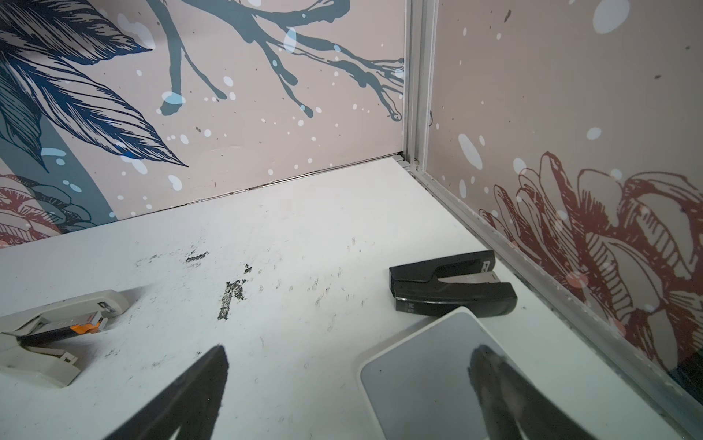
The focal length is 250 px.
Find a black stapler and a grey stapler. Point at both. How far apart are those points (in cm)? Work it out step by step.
Black stapler: at (423, 295), depth ≈ 21.3 cm
Grey stapler: at (84, 319), depth ≈ 23.4 cm
Gap in the image plane ≈ 31.8 cm
Depth gap = 23.4 - 21.3 = 2.1 cm
Straight-line distance = √(gap in the image plane² + depth gap²) = √(31.8² + 2.1²) = 31.9 cm
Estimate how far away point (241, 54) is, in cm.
38.4
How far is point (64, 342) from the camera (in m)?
0.240
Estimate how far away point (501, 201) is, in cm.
34.8
